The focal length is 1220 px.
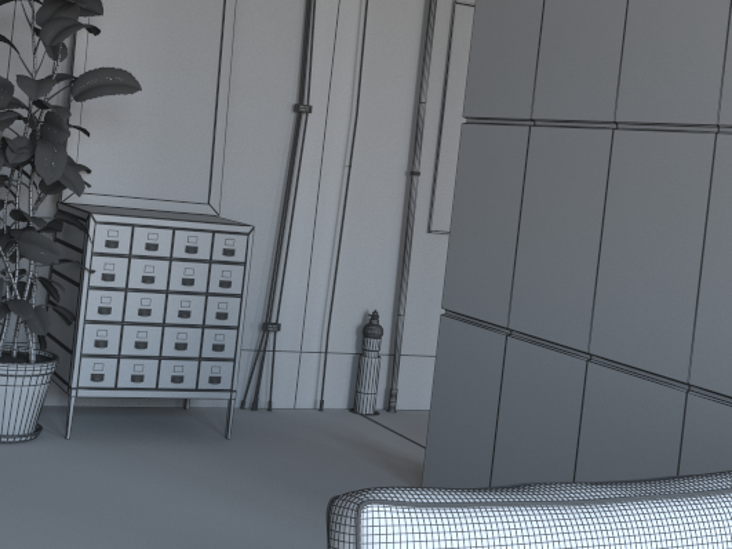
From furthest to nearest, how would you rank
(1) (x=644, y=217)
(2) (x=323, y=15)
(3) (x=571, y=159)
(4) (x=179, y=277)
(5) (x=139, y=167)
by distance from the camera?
(2) (x=323, y=15) → (5) (x=139, y=167) → (4) (x=179, y=277) → (3) (x=571, y=159) → (1) (x=644, y=217)

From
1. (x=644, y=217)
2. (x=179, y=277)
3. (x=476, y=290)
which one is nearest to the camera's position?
(x=644, y=217)

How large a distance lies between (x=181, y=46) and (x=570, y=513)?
184 inches

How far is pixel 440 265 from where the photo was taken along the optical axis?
279 inches

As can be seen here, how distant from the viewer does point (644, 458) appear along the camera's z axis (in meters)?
4.08

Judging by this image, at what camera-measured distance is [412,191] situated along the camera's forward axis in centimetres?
686

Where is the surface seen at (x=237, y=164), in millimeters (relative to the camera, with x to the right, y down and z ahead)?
(-679, -580, 6434)

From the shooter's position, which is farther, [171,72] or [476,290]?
[171,72]

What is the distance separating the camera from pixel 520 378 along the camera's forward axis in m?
4.72

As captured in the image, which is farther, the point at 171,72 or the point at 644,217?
the point at 171,72

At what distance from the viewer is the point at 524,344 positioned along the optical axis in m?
4.70

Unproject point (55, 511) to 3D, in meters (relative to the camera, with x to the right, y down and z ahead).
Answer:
(-1.13, 0.85, 4.51)

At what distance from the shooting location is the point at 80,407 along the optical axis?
6.20 m

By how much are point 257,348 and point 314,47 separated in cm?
165

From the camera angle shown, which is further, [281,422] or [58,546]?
[281,422]

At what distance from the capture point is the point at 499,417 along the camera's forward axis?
4.83 meters

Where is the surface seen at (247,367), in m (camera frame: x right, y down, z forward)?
(-0.64, 0.50, 6.62)

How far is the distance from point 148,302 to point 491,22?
2.01 metres

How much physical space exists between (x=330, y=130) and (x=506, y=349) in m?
2.26

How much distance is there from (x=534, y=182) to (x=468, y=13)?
2.52m

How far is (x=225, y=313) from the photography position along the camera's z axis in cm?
579

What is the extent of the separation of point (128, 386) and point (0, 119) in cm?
152

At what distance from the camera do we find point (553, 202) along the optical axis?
15.0 ft
